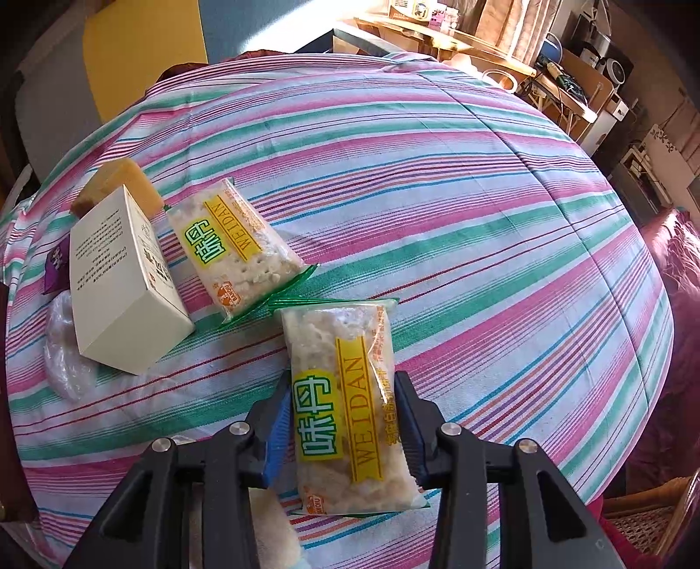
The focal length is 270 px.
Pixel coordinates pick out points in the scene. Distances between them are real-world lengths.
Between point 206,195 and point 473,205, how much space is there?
19.1 cm

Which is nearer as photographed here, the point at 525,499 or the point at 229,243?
the point at 525,499

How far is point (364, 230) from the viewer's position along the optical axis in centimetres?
16.3

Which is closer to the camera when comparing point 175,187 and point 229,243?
point 229,243

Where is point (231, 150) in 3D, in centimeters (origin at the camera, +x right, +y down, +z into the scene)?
(-9.8, -13.4, 19.0)

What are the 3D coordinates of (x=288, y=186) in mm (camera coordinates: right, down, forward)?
(-40, -85, 175)

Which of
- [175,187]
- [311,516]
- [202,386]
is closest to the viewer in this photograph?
[311,516]

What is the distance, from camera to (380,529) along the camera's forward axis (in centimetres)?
9.8

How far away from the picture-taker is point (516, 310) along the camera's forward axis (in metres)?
0.148

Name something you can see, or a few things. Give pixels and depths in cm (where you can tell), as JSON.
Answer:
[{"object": "clear bag", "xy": [64, 350]}, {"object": "brown-topped sponge", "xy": [120, 188]}, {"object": "clear WEIDAN cracker packet", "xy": [346, 403]}, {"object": "white box", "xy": [123, 285], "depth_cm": 8.8}, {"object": "purple packet", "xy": [57, 263]}]

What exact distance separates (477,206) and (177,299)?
8.44 inches

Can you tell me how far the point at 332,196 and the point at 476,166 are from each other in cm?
14.3

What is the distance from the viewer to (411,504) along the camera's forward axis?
8.6 cm

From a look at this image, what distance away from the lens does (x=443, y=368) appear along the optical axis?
13.2 centimetres

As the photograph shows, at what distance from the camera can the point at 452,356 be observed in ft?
0.442

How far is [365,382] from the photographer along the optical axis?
103 millimetres

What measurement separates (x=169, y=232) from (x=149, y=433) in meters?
0.134

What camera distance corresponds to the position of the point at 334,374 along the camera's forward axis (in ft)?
0.341
